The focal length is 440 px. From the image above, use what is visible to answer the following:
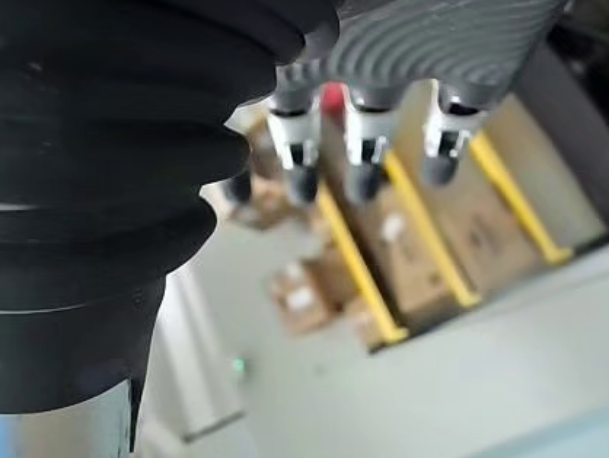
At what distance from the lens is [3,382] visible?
0.06 metres

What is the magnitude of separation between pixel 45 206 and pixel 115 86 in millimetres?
14

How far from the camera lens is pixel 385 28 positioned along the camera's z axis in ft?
0.25

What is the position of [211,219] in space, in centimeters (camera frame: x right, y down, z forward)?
(-1.4, -0.1, 6.9)

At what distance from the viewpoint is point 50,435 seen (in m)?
0.06

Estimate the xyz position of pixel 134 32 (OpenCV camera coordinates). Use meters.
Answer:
(-0.017, -0.019, 0.045)

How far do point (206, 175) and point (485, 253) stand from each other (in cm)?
176.6

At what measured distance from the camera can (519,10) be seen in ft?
0.24

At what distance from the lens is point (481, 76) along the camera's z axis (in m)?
0.09

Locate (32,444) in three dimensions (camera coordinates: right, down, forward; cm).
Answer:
(-3.9, 3.1, 6.1)

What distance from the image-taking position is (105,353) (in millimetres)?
60

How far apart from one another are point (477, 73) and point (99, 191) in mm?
76

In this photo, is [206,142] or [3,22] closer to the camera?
[3,22]

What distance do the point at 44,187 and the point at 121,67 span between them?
1.4 cm

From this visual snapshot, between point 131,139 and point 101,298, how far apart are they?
20 millimetres

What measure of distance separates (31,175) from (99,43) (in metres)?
0.01

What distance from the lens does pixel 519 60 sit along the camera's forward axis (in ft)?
0.30

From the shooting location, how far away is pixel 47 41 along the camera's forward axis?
4.0 centimetres

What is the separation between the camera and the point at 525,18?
2.94 inches
